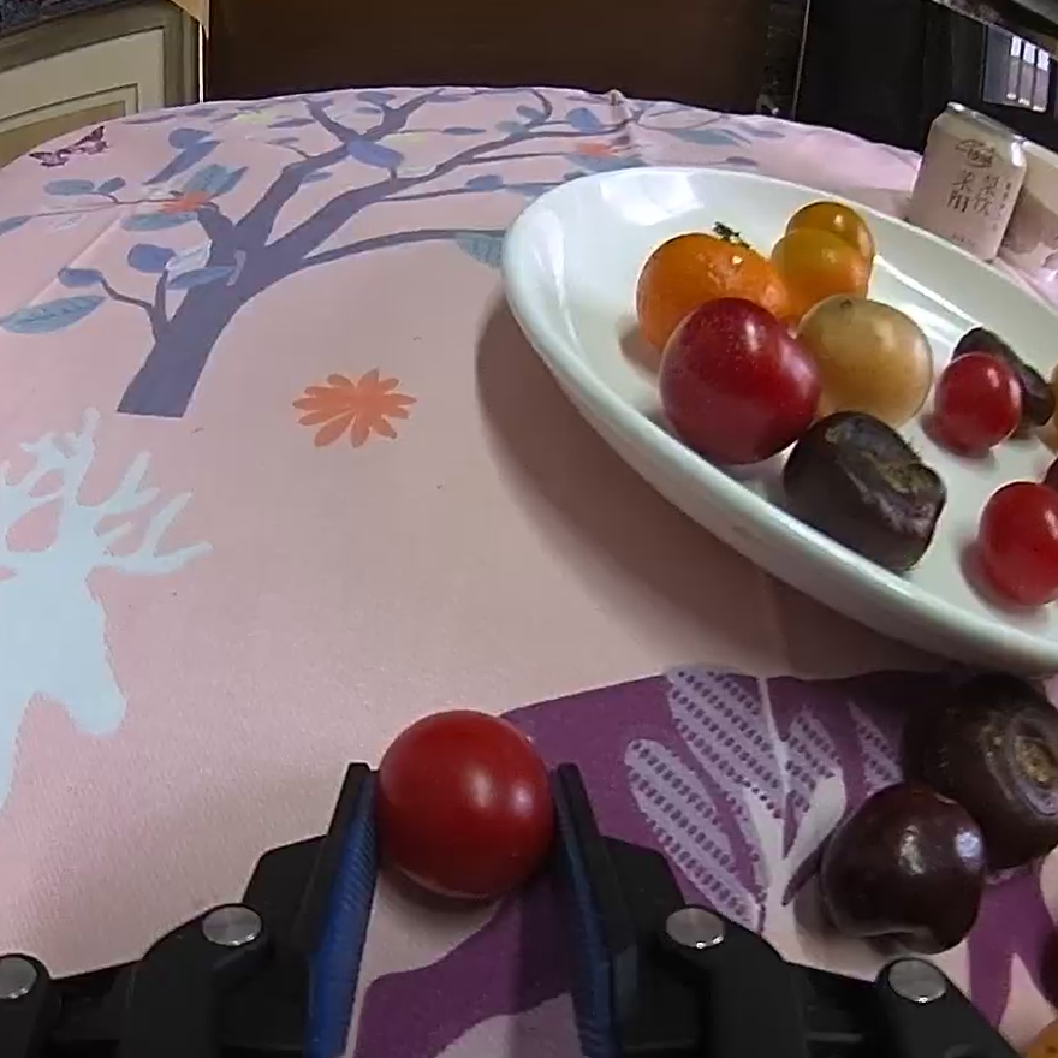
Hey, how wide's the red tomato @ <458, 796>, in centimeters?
Close to 2.6 centimeters.
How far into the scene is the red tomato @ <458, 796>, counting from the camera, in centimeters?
It's 10.6 centimeters away.
